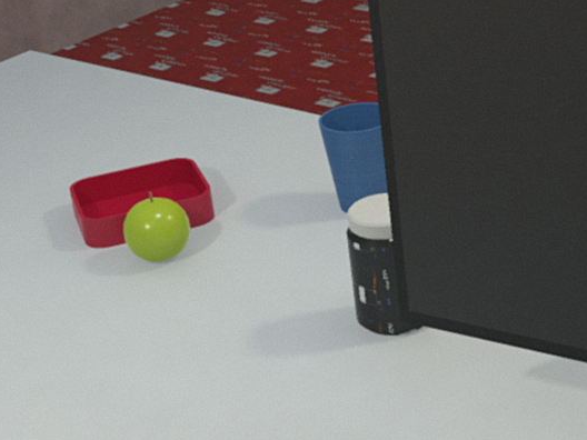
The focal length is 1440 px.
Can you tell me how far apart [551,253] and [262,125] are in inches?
31.54

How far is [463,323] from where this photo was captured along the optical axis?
1060mm

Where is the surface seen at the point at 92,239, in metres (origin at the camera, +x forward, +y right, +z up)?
(1.488, -0.207, -0.020)

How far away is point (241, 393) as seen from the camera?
3.947 feet

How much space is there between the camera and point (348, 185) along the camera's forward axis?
4.821 feet

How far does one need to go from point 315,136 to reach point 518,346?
696 millimetres

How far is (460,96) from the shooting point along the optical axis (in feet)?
3.201

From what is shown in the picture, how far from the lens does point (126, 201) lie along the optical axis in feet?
5.192

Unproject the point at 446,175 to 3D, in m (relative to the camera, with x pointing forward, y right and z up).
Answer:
(1.011, 0.107, 0.031)

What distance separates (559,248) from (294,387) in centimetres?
30.9

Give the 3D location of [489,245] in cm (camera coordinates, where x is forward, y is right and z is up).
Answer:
(101.5, 13.8, -1.8)

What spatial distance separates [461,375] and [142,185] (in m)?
0.538

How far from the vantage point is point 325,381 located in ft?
3.952

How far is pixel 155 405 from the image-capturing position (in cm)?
120.3

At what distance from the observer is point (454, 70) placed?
0.970 metres

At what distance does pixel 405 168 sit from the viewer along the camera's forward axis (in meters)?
1.029
